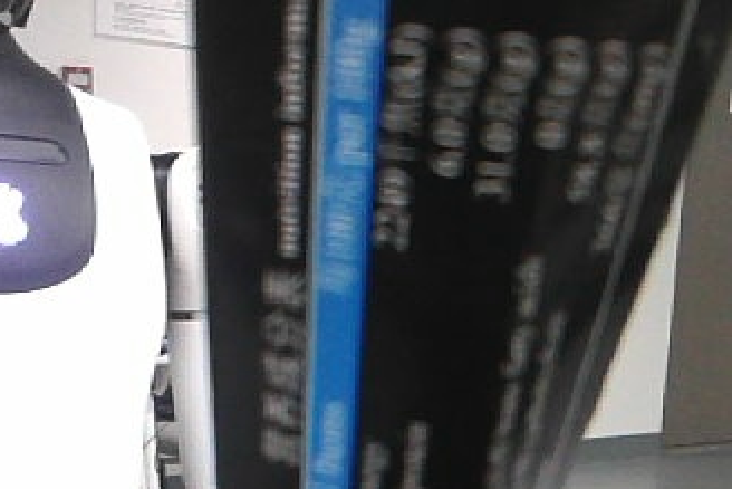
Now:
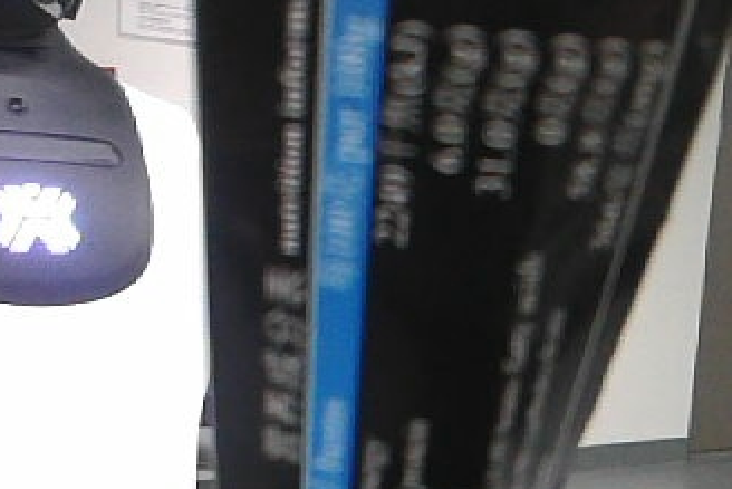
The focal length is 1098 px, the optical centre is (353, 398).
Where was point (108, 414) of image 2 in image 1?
[56, 394]
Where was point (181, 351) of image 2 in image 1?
[126, 337]
